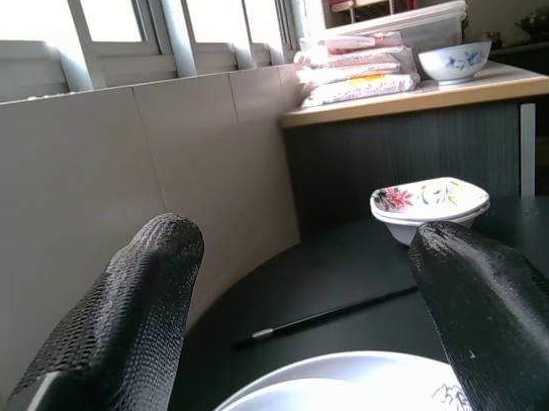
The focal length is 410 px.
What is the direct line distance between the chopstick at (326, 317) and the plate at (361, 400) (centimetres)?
17.4
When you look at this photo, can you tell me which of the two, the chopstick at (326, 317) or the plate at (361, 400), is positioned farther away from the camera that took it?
chopstick
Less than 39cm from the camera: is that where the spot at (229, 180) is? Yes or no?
No
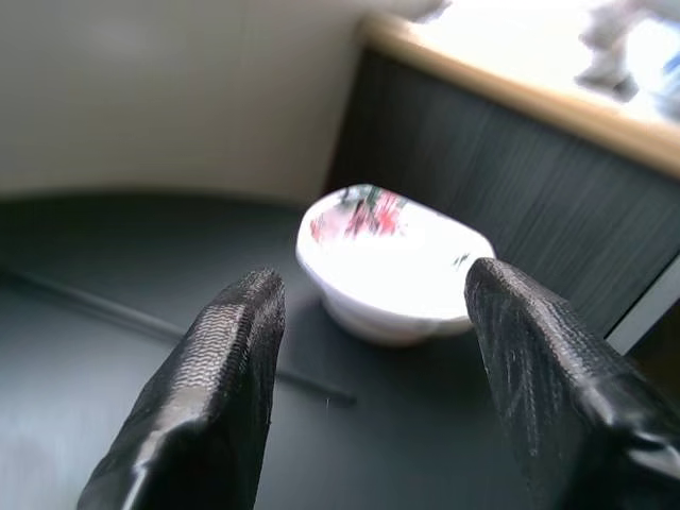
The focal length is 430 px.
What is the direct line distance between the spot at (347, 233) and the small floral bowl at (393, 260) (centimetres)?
4.3
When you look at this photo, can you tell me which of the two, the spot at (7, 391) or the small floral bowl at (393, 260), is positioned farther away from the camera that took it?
small floral bowl at (393, 260)
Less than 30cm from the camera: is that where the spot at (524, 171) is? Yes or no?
No
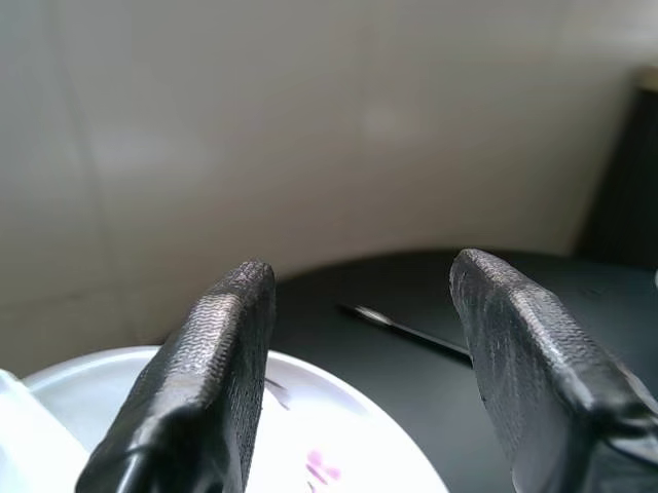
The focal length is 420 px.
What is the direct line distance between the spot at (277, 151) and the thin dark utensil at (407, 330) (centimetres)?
16.6
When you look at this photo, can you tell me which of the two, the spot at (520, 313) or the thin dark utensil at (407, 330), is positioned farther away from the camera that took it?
thin dark utensil at (407, 330)
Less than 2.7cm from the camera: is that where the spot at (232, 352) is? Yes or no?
No
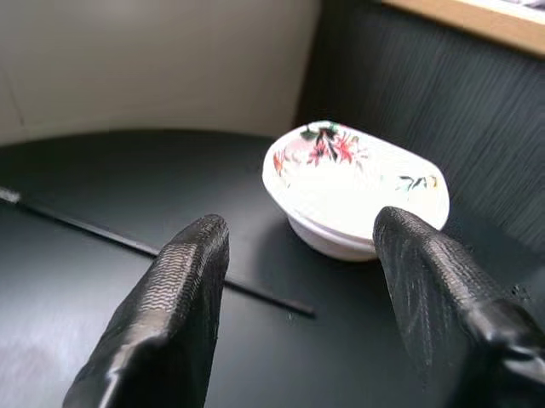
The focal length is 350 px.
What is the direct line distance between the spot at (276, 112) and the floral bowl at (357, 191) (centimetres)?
28.0
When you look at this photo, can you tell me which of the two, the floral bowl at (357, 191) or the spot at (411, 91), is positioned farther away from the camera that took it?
spot at (411, 91)
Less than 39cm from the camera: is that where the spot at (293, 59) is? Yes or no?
No
